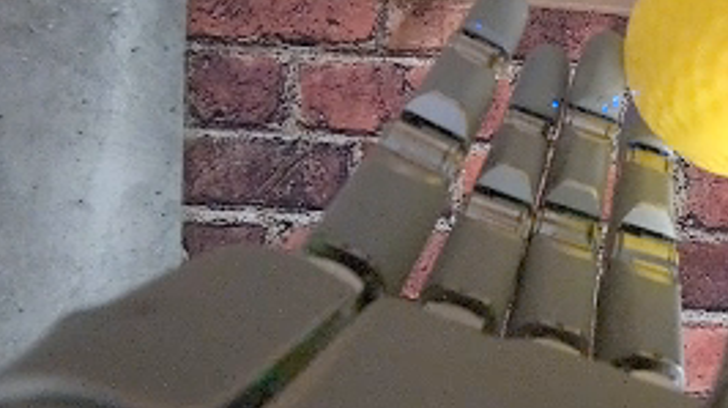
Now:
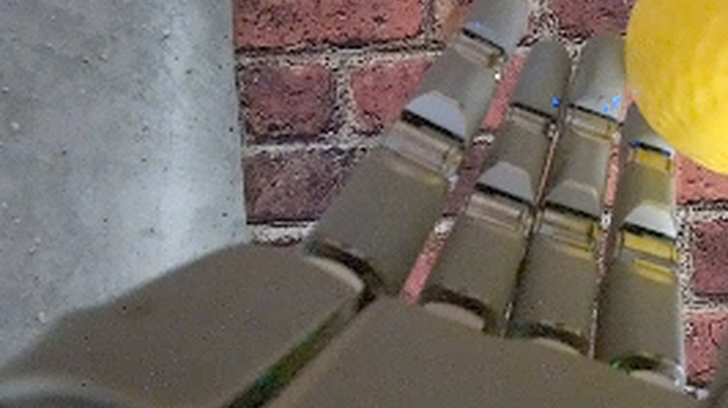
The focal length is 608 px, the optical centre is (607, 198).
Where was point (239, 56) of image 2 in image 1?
[190, 42]
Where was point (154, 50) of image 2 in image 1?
[101, 26]
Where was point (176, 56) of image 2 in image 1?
[123, 33]
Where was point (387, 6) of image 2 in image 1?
[340, 10]
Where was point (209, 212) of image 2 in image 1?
[142, 189]
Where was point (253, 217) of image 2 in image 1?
[190, 198]
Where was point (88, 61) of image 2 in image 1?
[33, 30]
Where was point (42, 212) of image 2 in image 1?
out of view
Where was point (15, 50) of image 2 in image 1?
out of view
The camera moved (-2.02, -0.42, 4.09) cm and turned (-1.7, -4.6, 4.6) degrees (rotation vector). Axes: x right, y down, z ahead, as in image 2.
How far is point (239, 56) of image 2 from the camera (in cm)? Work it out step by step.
Same point in image 1: (190, 42)
Lens distortion: small, but non-square pixels can throw off triangulation
Depth by eye ≈ 52.5 cm
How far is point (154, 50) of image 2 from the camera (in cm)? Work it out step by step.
Same point in image 1: (101, 26)
Lens distortion: small, but non-square pixels can throw off triangulation
Depth by eye ≈ 52.8 cm
